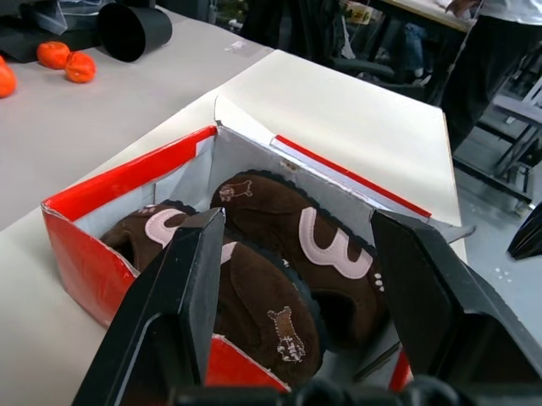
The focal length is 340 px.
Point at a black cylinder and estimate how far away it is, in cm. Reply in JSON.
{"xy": [130, 31], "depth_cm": 48.6}
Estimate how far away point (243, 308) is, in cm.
17.2
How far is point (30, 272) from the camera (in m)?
0.205
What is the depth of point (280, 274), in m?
0.174
